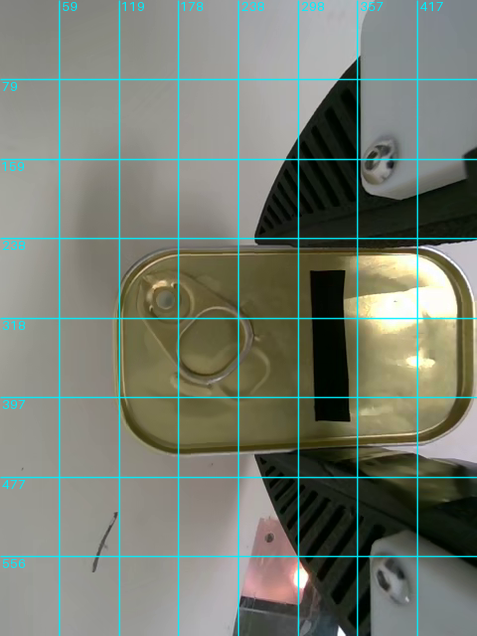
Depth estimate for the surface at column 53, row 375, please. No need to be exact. Roughly 6 in.
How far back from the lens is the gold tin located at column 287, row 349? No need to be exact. Roughly 4 in.
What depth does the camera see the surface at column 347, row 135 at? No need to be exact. Roughly 3 in.
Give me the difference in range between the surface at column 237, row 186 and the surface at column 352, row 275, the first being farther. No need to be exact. Roughly 2 in.
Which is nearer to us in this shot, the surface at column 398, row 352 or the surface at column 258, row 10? The surface at column 398, row 352.
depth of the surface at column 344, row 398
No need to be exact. Roughly 4 in.
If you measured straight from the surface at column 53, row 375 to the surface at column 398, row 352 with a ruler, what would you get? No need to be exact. Roughly 5 in.
